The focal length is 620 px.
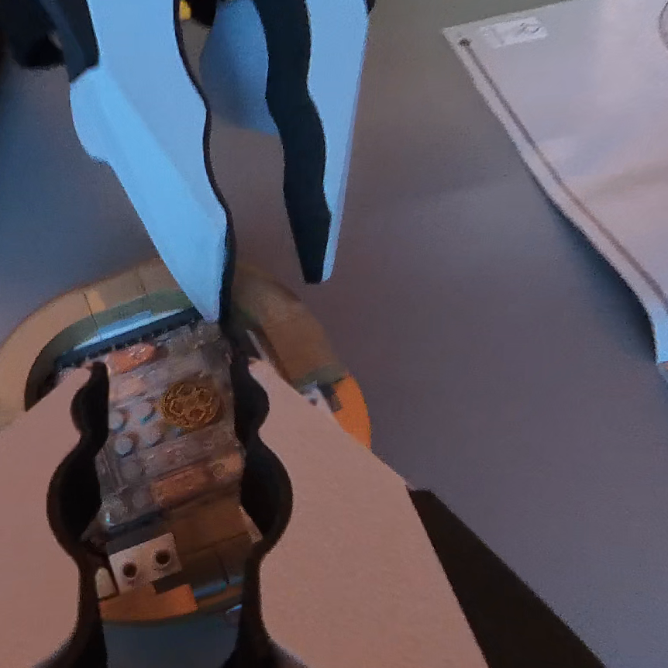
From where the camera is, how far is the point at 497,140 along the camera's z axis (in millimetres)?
294

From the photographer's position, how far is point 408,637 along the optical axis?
0.238ft

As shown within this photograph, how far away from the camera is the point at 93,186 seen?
0.873ft

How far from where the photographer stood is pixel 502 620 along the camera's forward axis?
0.256 feet

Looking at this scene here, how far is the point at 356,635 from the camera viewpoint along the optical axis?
7.1 cm

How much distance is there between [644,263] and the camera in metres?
0.249
